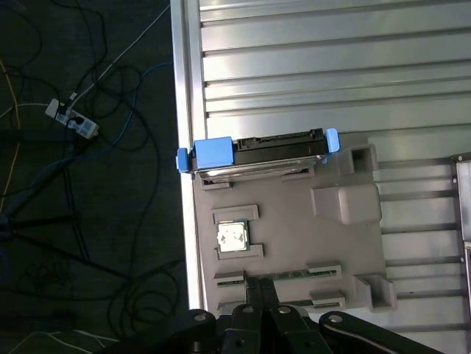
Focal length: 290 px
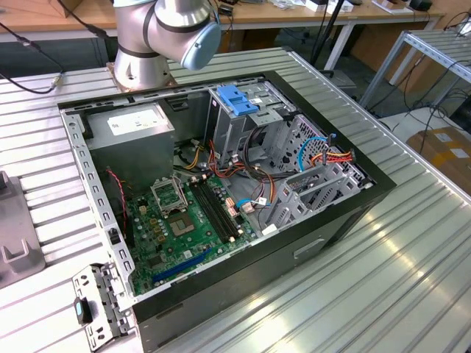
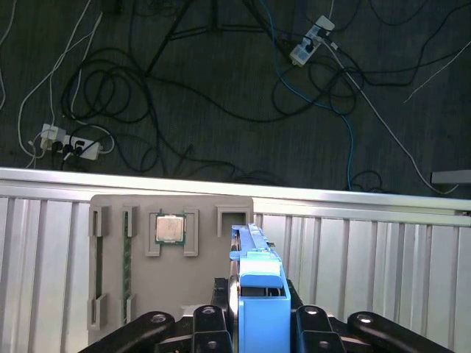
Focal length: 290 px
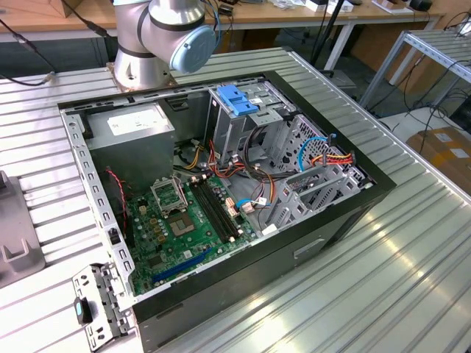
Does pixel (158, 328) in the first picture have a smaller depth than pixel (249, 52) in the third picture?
Yes.

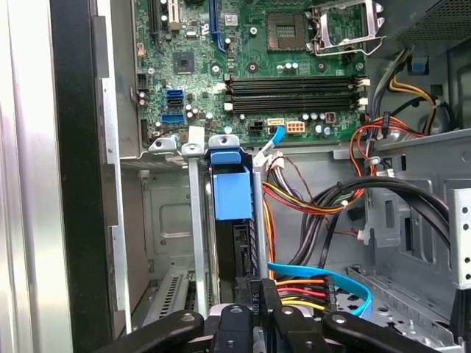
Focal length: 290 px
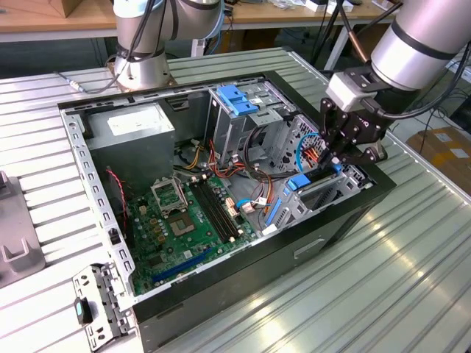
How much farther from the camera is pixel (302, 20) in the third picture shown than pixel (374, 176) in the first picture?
0.886 metres.

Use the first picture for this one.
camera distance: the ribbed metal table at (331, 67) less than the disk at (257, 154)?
No.

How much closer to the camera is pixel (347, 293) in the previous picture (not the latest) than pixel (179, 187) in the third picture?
0.105 metres.

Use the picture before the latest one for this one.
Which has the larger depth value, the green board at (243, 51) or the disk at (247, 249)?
The green board.

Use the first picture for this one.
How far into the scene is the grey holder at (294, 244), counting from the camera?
0.347 metres.

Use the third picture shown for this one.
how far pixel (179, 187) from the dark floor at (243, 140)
0.867 metres.

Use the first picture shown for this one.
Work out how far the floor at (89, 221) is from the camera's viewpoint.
1.179 metres.

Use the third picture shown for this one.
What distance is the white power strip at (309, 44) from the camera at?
1.229 metres.

